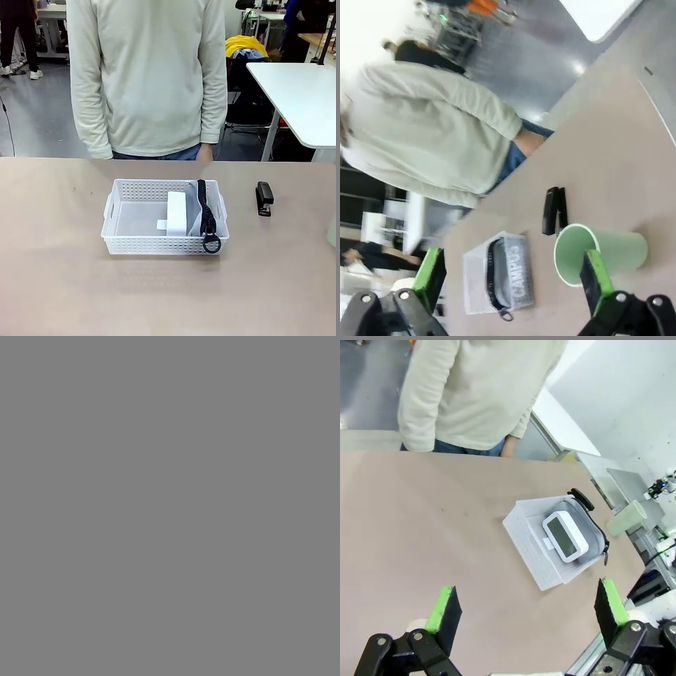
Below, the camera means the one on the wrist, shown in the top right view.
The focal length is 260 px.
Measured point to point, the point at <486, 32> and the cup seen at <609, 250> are 464 cm apart.
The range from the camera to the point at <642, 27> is 137 cm.
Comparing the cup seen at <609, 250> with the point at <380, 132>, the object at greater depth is the point at <380, 132>.
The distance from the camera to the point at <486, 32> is 418 cm.
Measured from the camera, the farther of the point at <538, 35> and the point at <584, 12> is the point at <538, 35>.
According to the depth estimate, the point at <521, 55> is 283 cm from the camera.
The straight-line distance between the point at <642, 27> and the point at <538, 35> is 142 cm.
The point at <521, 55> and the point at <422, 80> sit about 241 cm from each other.
